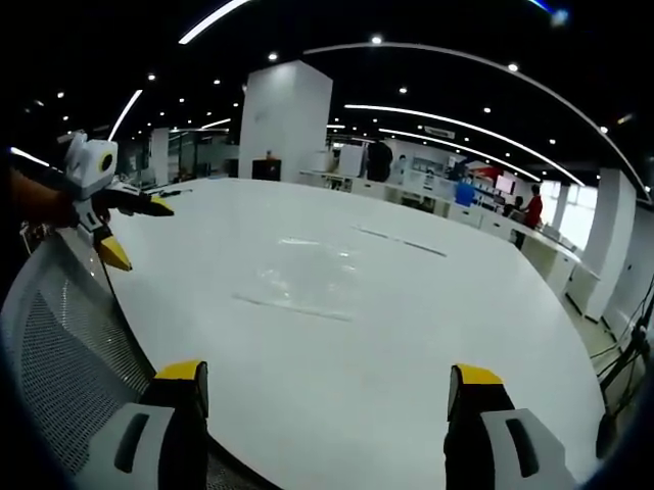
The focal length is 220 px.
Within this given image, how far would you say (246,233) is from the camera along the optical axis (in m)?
0.508

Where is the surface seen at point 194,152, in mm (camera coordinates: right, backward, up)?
(-3498, -4390, 2895)

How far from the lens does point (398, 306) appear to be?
0.309 m

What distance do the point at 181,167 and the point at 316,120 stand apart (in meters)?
4.046

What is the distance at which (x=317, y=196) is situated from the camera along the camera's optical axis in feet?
3.469

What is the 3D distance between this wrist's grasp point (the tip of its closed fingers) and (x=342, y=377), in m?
0.089

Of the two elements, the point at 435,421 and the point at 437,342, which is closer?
the point at 435,421

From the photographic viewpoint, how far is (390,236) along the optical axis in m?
0.606

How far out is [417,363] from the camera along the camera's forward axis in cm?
21.1

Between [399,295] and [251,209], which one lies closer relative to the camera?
[399,295]

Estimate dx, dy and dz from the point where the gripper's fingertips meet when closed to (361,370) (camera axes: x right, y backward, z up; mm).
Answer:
(25, -75, -58)

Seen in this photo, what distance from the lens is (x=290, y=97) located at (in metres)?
2.023

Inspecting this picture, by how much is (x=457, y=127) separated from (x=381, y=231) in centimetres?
560.3

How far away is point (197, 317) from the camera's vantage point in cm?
23.5

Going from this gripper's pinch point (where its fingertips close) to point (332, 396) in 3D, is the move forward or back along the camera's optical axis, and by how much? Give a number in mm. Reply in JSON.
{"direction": "forward", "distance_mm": 43}

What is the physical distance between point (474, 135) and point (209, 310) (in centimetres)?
632.2

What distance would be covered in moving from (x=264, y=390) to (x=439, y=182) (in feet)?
8.602

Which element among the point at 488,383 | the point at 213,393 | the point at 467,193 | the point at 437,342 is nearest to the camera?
the point at 488,383

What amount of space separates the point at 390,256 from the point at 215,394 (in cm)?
42.7

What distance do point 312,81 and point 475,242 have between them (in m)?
2.933

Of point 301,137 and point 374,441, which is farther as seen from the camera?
point 301,137

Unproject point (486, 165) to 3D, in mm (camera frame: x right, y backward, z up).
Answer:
(4070, -3957, 2442)

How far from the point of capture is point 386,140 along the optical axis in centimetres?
469.6

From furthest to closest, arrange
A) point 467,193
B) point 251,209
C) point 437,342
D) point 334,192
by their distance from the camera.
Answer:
point 467,193
point 334,192
point 251,209
point 437,342

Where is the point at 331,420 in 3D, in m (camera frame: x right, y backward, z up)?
(0.004, -0.149, -0.136)

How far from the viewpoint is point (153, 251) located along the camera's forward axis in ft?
1.213

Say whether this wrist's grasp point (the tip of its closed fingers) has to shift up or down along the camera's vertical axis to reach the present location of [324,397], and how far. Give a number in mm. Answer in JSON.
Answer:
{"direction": "down", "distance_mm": 70}
